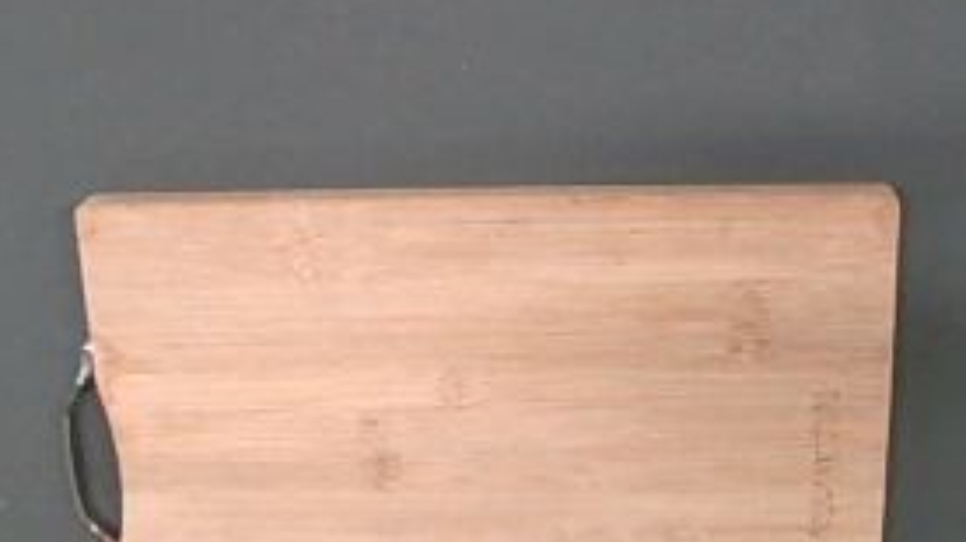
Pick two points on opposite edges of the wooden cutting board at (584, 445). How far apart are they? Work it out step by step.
True span ≈ 32.5 cm
Edges: (117, 445), (883, 445)
Span in pixels = 883 - 117 = 766 px
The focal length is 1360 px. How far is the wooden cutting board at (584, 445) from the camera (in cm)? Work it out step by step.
Distance = focal length × true span / span in pixels = 1360 × 32.5 / 766 = 57.7 cm
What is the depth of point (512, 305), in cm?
55.5
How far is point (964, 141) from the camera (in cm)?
54.3
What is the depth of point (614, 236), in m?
0.545
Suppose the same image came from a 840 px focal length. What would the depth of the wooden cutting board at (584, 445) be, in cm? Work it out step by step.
Distance = focal length × true span / span in pixels = 840 × 32.5 / 766 = 35.6 cm
